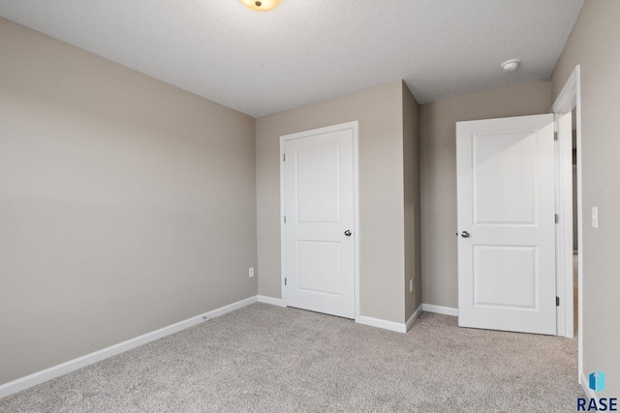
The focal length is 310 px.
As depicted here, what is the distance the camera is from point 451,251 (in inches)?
134

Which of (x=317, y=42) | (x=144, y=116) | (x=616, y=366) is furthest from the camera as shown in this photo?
(x=144, y=116)

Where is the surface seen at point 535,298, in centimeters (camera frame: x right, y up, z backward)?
(204, -83, -280)

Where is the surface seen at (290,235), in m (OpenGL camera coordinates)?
(-0.24, -0.35, -3.71)

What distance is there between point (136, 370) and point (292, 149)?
8.44 ft

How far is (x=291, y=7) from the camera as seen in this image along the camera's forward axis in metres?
1.89

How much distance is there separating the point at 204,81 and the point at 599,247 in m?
3.15

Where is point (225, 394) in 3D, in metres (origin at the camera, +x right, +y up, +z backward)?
(-0.53, -1.17, -1.93)

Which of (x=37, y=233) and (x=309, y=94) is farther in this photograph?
(x=309, y=94)

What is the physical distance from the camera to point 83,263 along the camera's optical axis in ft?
7.61

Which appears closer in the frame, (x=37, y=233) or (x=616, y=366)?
(x=616, y=366)

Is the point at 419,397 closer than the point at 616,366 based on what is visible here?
No

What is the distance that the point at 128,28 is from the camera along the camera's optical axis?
2.09 m

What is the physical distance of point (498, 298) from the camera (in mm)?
2910

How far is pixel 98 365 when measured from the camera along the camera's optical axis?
2316mm

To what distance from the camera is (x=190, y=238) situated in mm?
3117

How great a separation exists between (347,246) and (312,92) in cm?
164

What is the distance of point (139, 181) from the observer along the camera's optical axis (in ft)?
8.82

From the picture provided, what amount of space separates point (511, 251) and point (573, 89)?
4.67ft

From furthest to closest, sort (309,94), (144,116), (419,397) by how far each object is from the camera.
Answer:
(309,94), (144,116), (419,397)

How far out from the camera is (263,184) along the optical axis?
3.91 meters

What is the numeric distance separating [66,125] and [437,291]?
375cm

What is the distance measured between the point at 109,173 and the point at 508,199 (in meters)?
3.47
